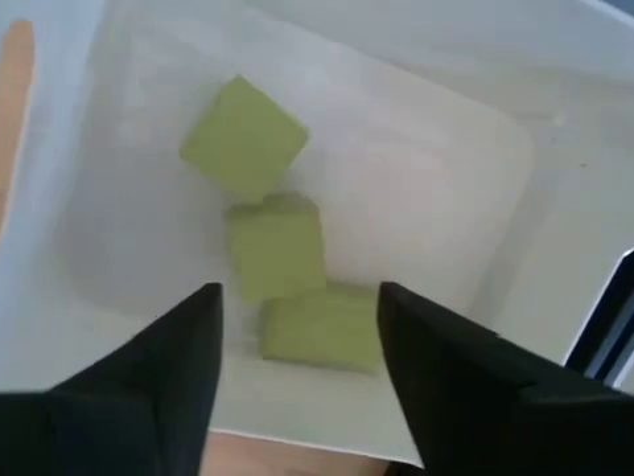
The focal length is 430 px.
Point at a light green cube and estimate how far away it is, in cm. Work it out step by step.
Pixel: (243, 144)
Edges: (206, 113), (284, 172)
Size in pixels = sqrt((284 - 206)^2 + (172 - 113)^2) = 98 px
Actual size: about 3.2 cm
Distance = focal length * actual size / size in pixels = 430 * 3.2 / 98 = 14.0 cm
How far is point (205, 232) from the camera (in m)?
0.17
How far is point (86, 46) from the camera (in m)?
0.14
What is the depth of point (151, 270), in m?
0.17
